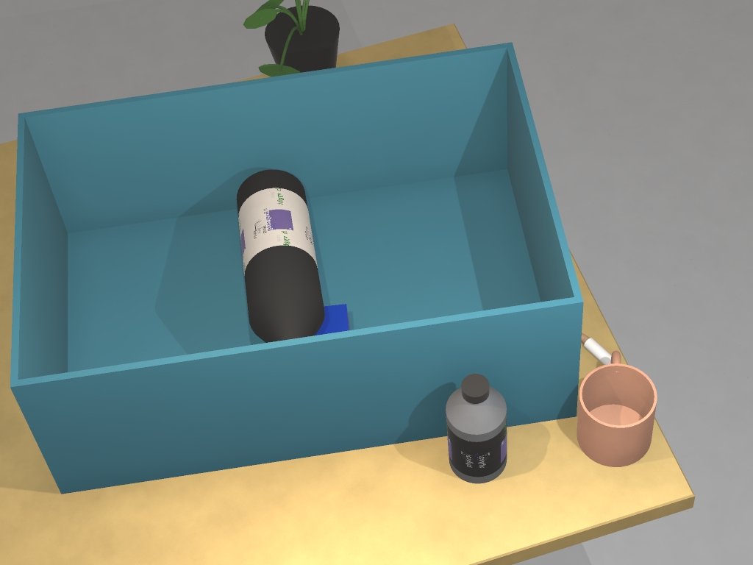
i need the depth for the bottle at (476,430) 1.6 m
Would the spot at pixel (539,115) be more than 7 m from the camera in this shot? No
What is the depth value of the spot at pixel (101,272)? 1.9 m
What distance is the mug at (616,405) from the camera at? 1.7 m
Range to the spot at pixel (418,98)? 1.8 m
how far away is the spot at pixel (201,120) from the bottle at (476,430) 0.5 m
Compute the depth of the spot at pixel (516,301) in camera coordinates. 1.8 m
